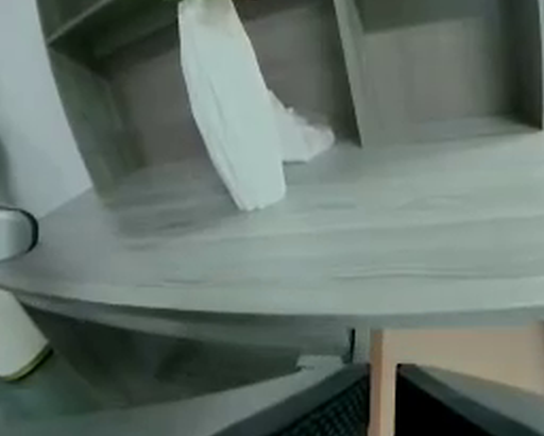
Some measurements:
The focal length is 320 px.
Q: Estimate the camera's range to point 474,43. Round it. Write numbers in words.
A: thirty-nine centimetres
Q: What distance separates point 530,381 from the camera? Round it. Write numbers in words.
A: nineteen centimetres
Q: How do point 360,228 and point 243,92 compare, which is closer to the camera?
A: point 360,228
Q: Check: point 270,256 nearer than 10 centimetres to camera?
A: nope
